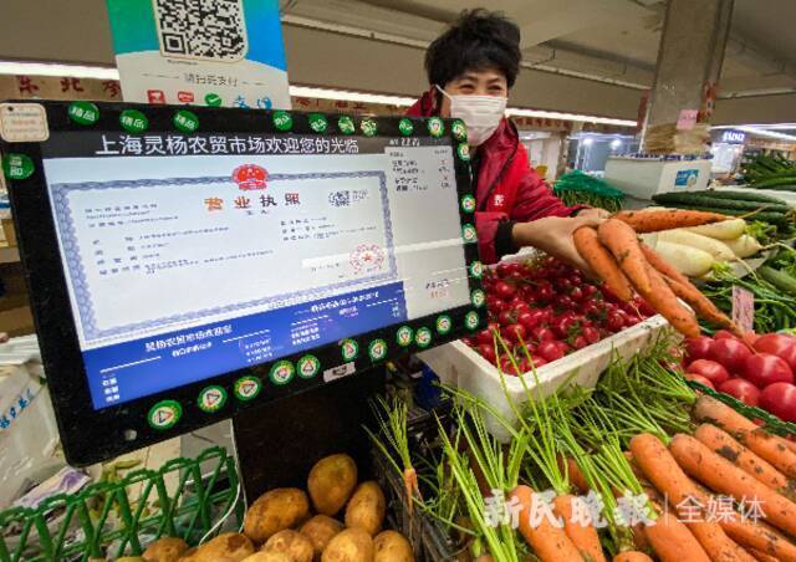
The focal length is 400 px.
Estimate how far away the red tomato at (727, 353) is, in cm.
127.9
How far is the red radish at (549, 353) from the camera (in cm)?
100.2
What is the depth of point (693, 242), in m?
1.896
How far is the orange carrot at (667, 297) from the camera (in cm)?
91.5
